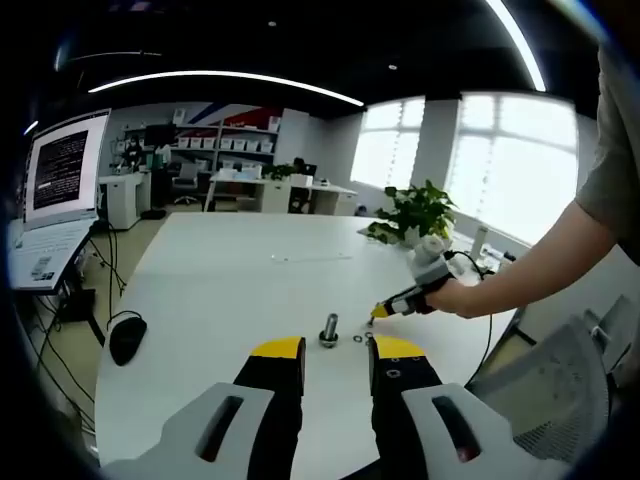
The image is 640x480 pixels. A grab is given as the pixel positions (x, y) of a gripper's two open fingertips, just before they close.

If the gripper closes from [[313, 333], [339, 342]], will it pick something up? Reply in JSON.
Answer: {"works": false, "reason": "misses"}

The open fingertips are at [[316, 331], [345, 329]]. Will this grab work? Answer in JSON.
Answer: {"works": true}

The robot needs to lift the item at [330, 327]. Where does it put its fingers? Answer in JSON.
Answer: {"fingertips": [[313, 326], [347, 332]]}

